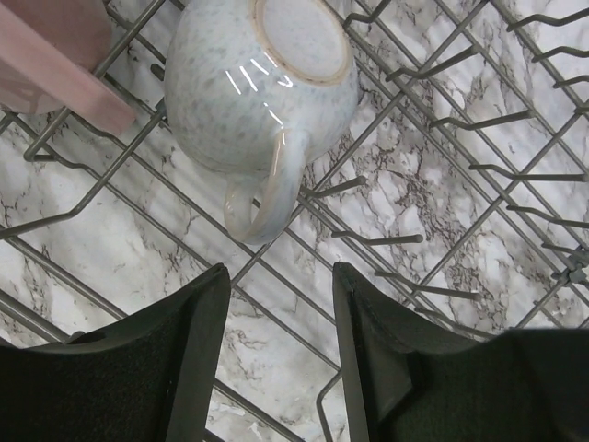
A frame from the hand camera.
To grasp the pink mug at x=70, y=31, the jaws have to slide left.
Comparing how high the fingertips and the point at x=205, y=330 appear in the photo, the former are higher.
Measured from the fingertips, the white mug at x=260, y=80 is 3.1 in away.
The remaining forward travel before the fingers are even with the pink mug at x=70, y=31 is 3.1 in.
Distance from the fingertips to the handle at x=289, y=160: 1.9 in.
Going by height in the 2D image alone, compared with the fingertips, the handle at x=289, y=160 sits higher.
